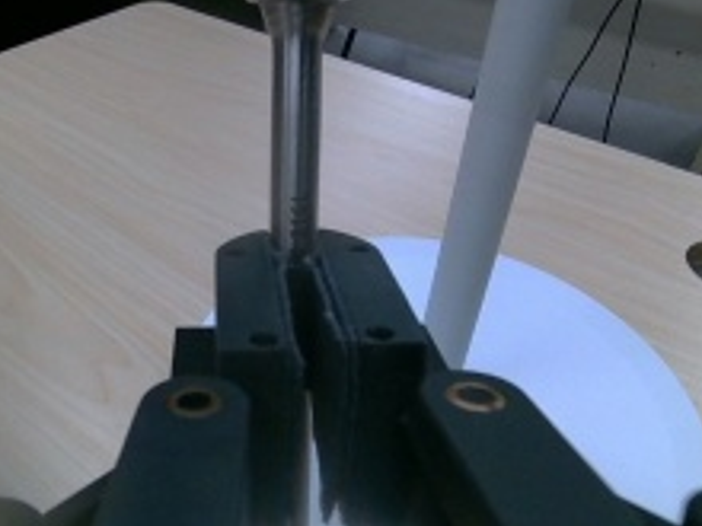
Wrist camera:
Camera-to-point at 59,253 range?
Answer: 361 mm.
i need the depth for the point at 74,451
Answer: 268 mm.
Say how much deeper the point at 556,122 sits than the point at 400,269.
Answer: 1333 mm.
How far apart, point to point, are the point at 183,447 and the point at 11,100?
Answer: 516 mm.
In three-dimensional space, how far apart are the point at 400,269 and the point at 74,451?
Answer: 176 mm.
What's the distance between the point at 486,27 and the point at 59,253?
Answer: 1358 mm.
